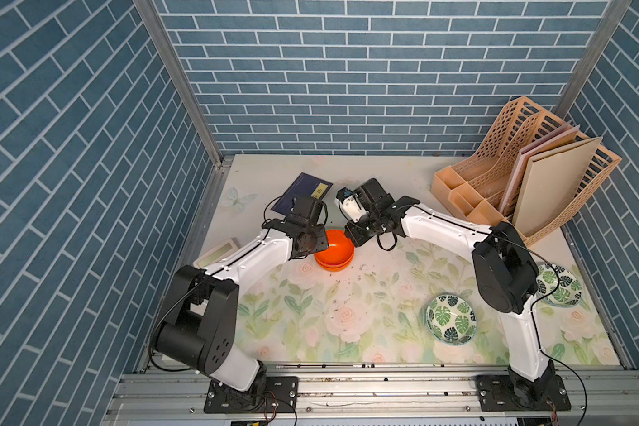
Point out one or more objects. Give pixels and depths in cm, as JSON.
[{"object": "dark blue book", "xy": [304, 184], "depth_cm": 114.4}, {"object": "orange plastic file rack", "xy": [475, 186], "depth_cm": 110.2}, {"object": "aluminium front rail", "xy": [135, 396], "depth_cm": 76.1}, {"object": "beige folder front", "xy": [552, 178], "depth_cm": 96.5}, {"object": "pink folder behind", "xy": [508, 202], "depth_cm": 94.0}]
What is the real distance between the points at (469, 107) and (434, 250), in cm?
48.7
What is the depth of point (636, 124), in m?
0.815
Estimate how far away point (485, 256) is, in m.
0.529
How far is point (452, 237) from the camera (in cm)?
59.5
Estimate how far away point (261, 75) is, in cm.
101.2
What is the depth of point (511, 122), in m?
1.103
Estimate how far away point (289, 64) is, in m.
0.985
